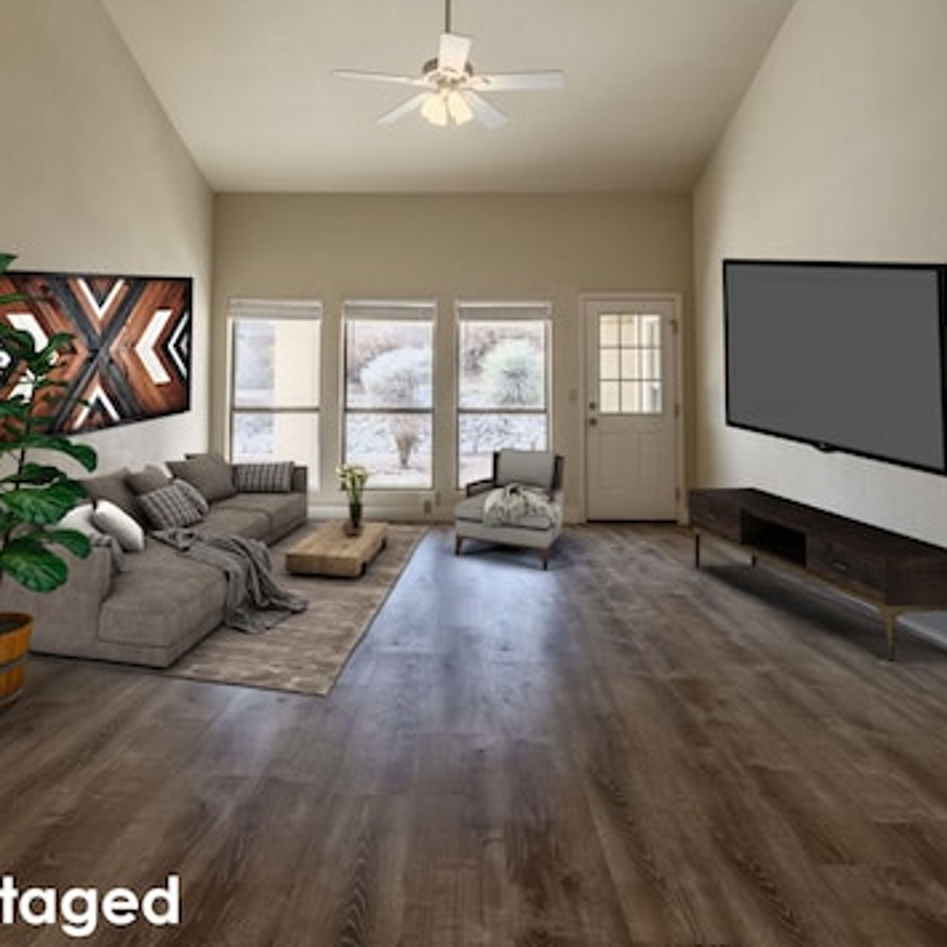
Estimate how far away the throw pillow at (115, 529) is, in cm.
346.9
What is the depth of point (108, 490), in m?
4.117
